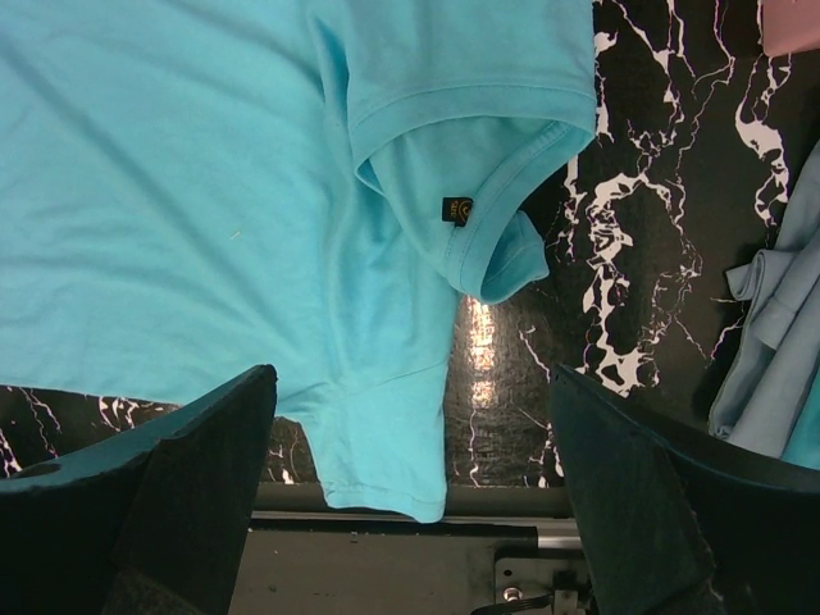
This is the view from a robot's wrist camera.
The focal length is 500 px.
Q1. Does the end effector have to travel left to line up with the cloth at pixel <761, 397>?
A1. No

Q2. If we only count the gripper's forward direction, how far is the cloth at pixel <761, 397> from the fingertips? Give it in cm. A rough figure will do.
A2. 7 centimeters

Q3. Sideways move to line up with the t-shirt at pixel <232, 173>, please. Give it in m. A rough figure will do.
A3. Left: 0.11 meters

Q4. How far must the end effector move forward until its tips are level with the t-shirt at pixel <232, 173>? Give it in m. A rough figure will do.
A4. 0.18 meters

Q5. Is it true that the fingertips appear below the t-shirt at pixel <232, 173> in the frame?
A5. Yes

